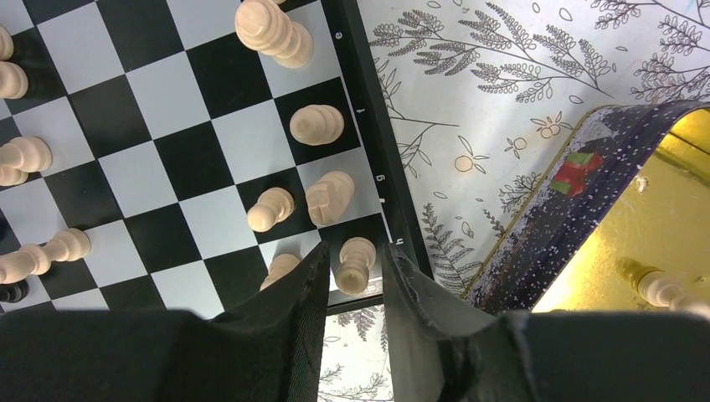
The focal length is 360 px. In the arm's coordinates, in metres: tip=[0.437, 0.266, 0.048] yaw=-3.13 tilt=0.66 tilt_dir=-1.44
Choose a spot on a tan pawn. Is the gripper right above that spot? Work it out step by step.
Tan pawn: at (358, 253)
Where the gripper would land: (361, 234)
Error right in the picture ~ 0.000 m
Error up in the picture ~ -0.006 m
Picture right, in the arm's axes = (cos(yaw), sin(yaw)) = (cos(-3.13), sin(-3.13)) = (-1.000, -0.012)
Picture up, in the arm's axes = (-sin(yaw), cos(yaw)) = (0.012, -1.000)
Move = error right * picture right + error up * picture up = 0.000 * (-1.000, -0.012) + (-0.006) * (0.012, -1.000) = (0.000, 0.006) m
Target = tip + move = (0.437, 0.266) + (0.000, 0.006) = (0.437, 0.272) m
Distance to move = sqrt(0.000**2 + 0.006**2) = 0.006 m
Lined up (within 0.02 m)? 0.006 < 0.02, so yes
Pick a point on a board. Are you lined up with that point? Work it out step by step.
Board: at (158, 106)
Where the gripper would land: (361, 234)
Error right in the picture ~ -0.094 m
Error up in the picture ~ 0.059 m
Picture right, in the arm's axes = (cos(yaw), sin(yaw)) = (cos(-3.13), sin(-3.13)) = (-1.000, -0.012)
Picture up, in the arm's axes = (-sin(yaw), cos(yaw)) = (0.012, -1.000)
Move = error right * picture right + error up * picture up = -0.094 * (-1.000, -0.012) + 0.059 * (0.012, -1.000) = (0.095, -0.058) m
Target = tip + move = (0.437, 0.266) + (0.095, -0.058) = (0.532, 0.208) m
Distance to move = sqrt(0.095**2 + (-0.058)**2) = 0.111 m
Lined up (within 0.02 m)? 0.111 >= 0.02, so no
